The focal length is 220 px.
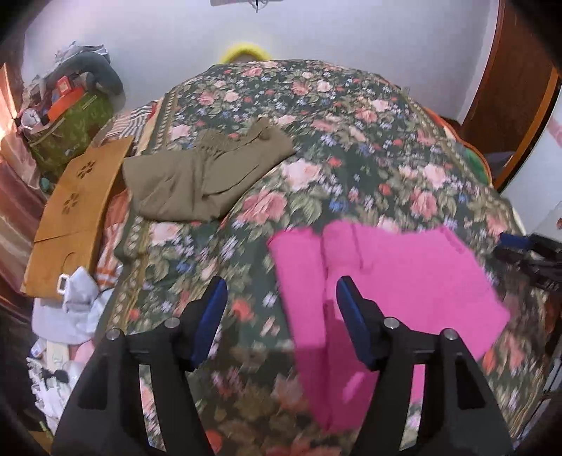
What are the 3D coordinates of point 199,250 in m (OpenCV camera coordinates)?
(-0.127, 0.039, 0.315)

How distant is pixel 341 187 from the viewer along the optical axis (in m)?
0.278

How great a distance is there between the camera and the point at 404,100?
0.452 m

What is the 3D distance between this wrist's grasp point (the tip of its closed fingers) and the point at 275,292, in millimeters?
65

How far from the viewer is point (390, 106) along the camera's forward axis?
0.450 meters

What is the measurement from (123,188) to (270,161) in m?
0.417

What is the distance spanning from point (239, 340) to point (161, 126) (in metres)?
0.532

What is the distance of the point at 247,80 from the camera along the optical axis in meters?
0.514

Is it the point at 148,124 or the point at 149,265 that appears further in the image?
the point at 148,124

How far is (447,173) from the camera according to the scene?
30.8cm

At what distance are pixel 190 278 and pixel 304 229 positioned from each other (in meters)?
0.169

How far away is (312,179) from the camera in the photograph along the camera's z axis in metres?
0.281

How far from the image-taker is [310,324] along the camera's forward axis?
15.0 centimetres

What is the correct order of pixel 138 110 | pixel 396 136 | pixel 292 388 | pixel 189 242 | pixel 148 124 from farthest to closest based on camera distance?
pixel 138 110 → pixel 148 124 → pixel 396 136 → pixel 189 242 → pixel 292 388

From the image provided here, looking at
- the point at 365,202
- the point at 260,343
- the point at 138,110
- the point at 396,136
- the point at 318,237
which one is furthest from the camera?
the point at 138,110

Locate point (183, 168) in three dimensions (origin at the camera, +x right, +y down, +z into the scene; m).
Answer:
(-0.184, -0.108, 0.364)

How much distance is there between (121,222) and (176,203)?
20.2 cm

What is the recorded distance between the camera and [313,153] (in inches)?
12.05

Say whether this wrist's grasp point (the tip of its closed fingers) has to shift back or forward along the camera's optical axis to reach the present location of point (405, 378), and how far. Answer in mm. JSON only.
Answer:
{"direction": "back", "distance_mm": 86}

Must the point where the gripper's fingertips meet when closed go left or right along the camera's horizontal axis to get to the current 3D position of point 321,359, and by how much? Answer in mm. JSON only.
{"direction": "right", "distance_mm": 29}

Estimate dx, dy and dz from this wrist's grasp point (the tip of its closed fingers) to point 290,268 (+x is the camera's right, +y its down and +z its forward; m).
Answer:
(0.008, 0.003, 0.055)

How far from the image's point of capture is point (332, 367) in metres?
0.122

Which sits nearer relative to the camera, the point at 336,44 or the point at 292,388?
the point at 292,388

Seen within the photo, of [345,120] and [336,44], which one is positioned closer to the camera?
[345,120]

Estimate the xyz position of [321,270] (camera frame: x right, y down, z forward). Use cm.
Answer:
(3.5, 3.9, 18.4)

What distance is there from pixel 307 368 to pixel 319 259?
0.096 m

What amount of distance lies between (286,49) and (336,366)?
1.506m
